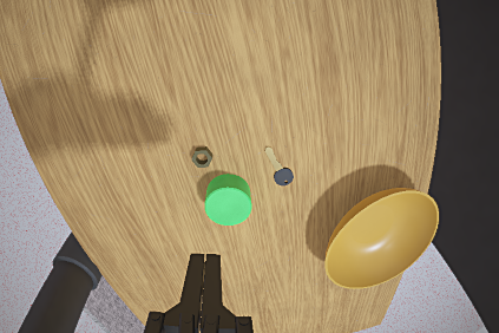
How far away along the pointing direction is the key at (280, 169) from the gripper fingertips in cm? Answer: ~14.1 cm
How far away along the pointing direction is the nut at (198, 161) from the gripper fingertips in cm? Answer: ~14.0 cm
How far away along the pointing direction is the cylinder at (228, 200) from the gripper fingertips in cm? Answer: ~11.4 cm
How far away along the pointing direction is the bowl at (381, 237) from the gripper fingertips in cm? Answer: ~13.5 cm
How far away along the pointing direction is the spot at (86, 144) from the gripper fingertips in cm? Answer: ~14.7 cm
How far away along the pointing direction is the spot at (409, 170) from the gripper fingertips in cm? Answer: ~14.2 cm
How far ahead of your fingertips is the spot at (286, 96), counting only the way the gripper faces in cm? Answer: ~14.5 cm
